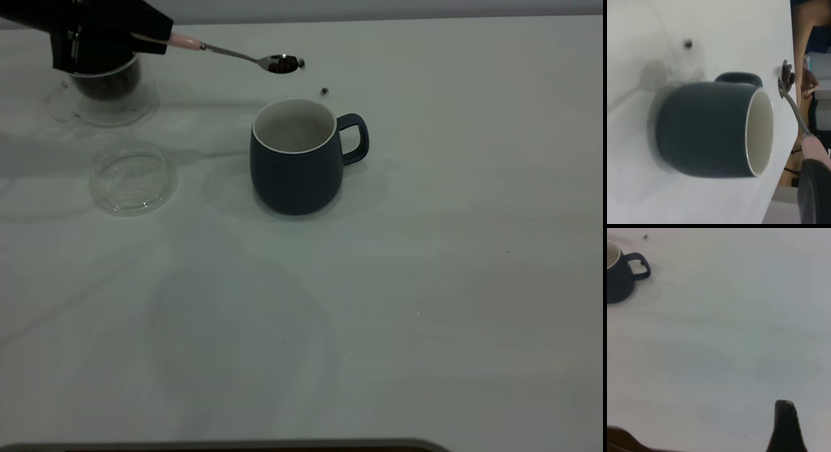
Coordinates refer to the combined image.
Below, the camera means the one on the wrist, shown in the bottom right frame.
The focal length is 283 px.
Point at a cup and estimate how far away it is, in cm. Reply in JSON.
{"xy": [610, 274], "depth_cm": 49.0}
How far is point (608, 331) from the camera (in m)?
0.524
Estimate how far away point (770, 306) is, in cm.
56.7
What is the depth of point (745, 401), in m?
0.474
